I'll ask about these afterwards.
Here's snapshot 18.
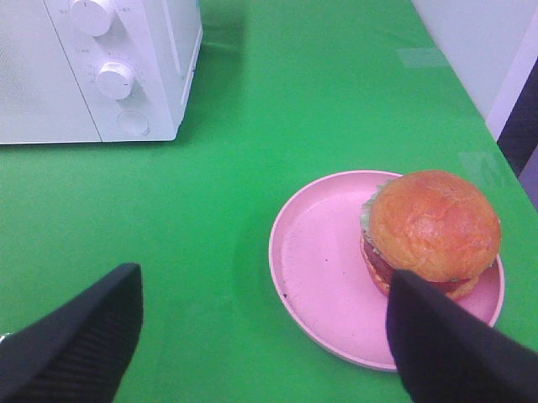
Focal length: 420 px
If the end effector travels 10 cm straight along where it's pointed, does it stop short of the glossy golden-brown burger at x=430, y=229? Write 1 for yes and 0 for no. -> 1
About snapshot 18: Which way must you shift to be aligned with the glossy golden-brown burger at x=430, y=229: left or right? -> right
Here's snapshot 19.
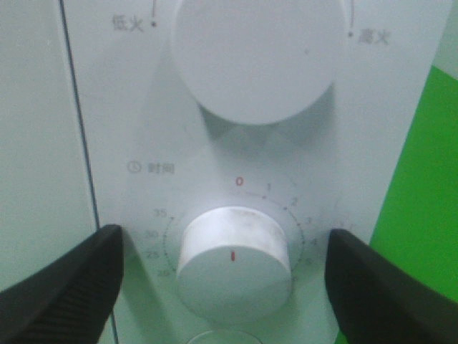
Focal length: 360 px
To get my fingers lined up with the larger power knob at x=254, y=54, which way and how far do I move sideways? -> right: 0.5 cm
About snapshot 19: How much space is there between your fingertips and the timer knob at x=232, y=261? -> 1.5 cm
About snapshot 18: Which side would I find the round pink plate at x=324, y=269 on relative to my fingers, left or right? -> right
